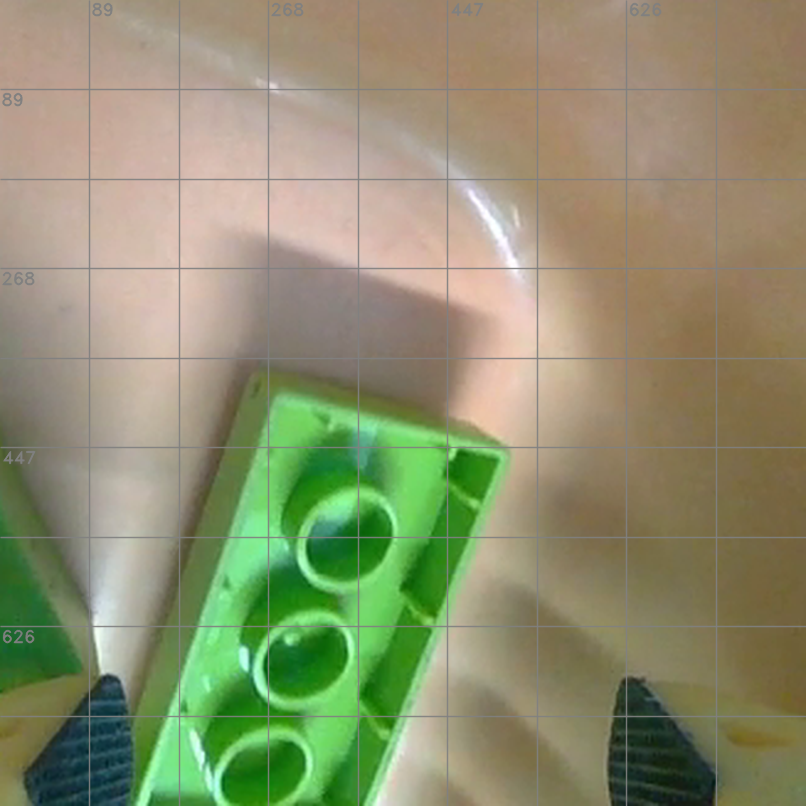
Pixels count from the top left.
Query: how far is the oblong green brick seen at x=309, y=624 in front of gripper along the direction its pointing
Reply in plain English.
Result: About 1.0in, forward only.
